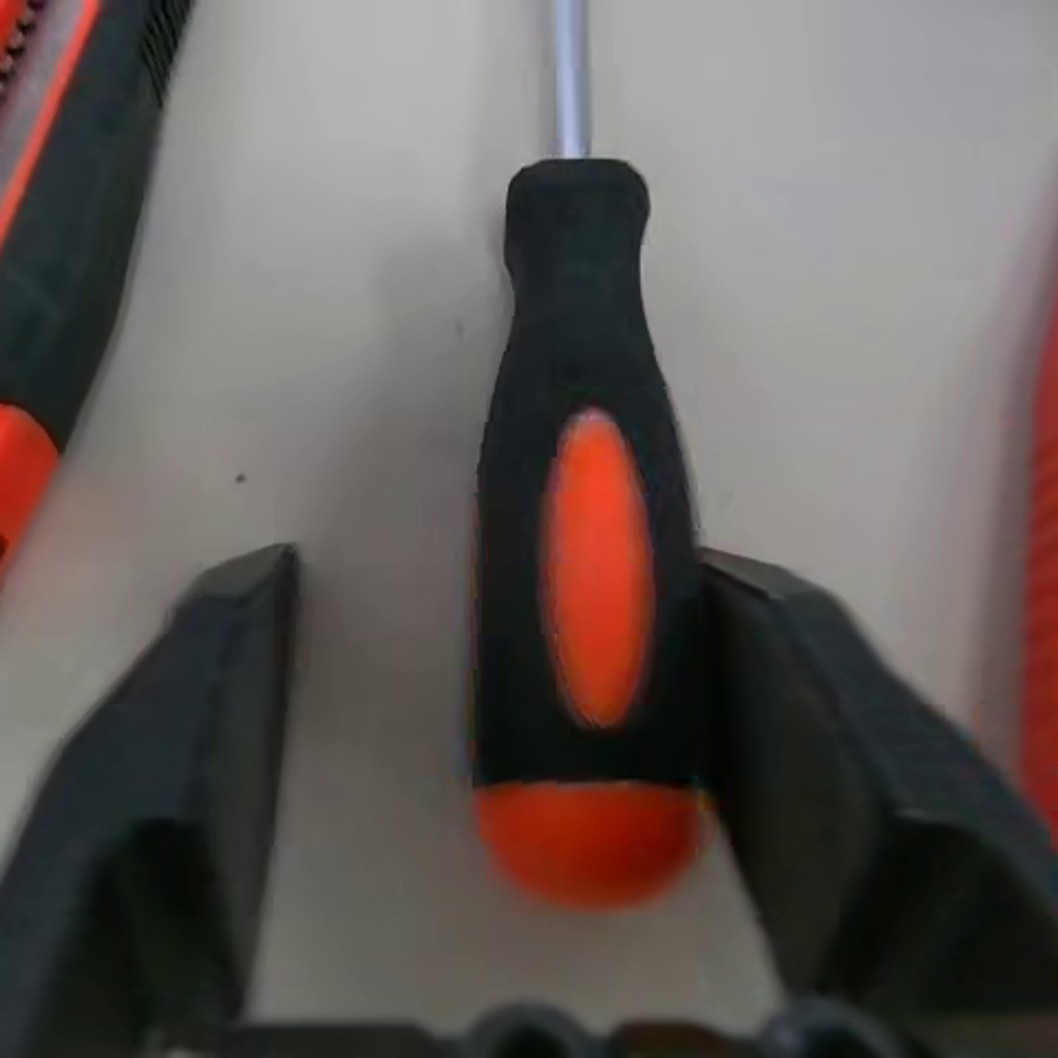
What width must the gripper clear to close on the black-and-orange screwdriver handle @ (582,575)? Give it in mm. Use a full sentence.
The real-world width of the black-and-orange screwdriver handle @ (582,575) is close to 22 mm.
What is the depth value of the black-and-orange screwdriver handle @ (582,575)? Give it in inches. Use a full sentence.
From the lens, the black-and-orange screwdriver handle @ (582,575) is about 3.3 in away.
